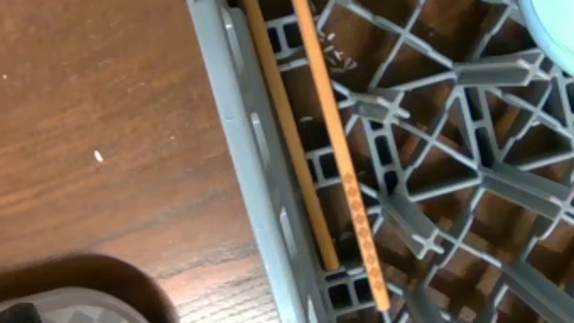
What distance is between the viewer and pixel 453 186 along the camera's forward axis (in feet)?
0.89

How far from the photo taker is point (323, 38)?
0.28 meters

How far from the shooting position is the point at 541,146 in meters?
0.28

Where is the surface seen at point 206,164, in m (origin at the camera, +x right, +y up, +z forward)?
(-0.042, -0.002, 0.294)

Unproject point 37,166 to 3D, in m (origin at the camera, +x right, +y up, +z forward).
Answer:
(-0.133, -0.003, 0.295)

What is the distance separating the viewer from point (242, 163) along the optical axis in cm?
19.1

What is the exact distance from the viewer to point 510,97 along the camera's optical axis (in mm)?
269

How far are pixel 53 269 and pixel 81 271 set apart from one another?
0.02 meters

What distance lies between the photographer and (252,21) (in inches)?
10.32

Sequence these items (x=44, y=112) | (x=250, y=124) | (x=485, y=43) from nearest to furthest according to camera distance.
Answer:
1. (x=250, y=124)
2. (x=485, y=43)
3. (x=44, y=112)

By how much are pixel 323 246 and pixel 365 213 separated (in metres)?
0.03

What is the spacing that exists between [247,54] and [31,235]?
167 mm

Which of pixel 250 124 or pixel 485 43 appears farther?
pixel 485 43

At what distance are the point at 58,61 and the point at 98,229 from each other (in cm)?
9.1

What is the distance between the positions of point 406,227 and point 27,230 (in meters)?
0.20

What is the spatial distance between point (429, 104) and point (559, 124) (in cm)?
6.5

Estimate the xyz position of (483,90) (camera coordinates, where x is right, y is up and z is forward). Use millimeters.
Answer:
(98, 35, 270)

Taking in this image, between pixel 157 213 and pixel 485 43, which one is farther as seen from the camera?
pixel 157 213

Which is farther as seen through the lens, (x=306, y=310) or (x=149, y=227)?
(x=149, y=227)

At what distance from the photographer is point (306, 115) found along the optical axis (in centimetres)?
28.3

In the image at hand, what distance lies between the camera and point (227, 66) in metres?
0.19

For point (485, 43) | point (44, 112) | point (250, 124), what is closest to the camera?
point (250, 124)

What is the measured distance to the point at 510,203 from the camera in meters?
0.29
